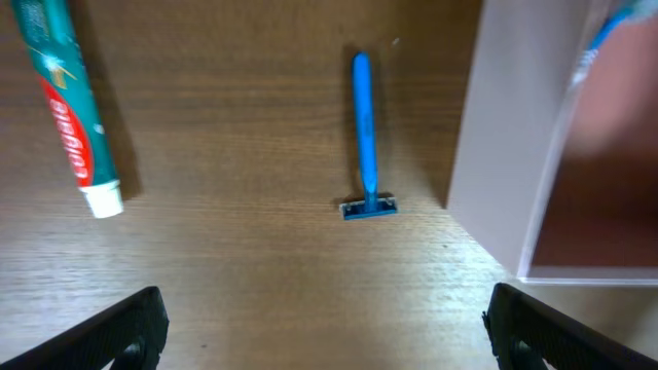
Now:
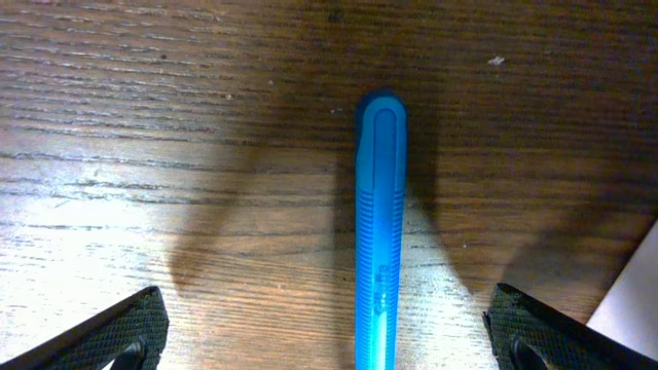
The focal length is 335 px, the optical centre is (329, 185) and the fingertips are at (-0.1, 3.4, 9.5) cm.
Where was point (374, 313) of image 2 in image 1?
[366, 138]
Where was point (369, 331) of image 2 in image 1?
[365, 147]
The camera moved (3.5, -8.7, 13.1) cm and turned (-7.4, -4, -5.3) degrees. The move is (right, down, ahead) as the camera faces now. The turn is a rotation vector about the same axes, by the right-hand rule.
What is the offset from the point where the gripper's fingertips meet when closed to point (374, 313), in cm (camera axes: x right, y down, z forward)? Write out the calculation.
Match in image 1: (366, 138)
Lens distortion: small
Corrected for the turn = (366, 138) rotated by (7.4, 4, 5.3) degrees = (398, 97)
Shift in y = 97 - 313 = -216 px
Pixels from centre = 97 - 185 = -88 px
Depth = (focal length * move down - pixels from centre * move ahead) / shift = (335 * (-8.7) - (-88) * 13.1) / (-216) = (-2914.5 - (-1152.8)) / (-216) = -1761.7 / (-216) = 8.2 cm
Right of the camera = (x - centre x) * depth / focal length = (374 - 329) * 8.2 / 335 = 1.1 cm
Down from the camera = (y - centre y) * depth / focal length = (313 - 185) * 8.2 / 335 = 3.1 cm
From the fingertips = (right, down, depth) - fingertips = (1.1, 3.1, 8.2) - (-0.1, 3.4, 9.5) = (1.2, -0.3, -1.3) cm
Between the fingers? yes
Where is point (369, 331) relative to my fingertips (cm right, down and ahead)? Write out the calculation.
Match in image 1: (365, 147)
Lens distortion: small
Corrected for the turn = (365, 147) rotated by (7.4, 4, 5.3) degrees = (396, 106)
Shift in y = 106 - 331 = -225 px
Pixels from centre = 106 - 185 = -79 px
Depth = (focal length * move down - pixels from centre * move ahead) / shift = (335 * (-8.7) - (-79) * 13.1) / (-225) = (-2914.5 - (-1034.9)) / (-225) = -1879.6 / (-225) = 8.4 cm
Right of the camera = (x - centre x) * depth / focal length = (369 - 329) * 8.4 / 335 = 1.0 cm
Down from the camera = (y - centre y) * depth / focal length = (331 - 185) * 8.4 / 335 = 3.7 cm
From the fingertips = (right, down, depth) - fingertips = (1.0, 3.7, 8.4) - (-0.1, 3.4, 9.5) = (1.1, 0.3, -1.1) cm
Between the fingers? yes
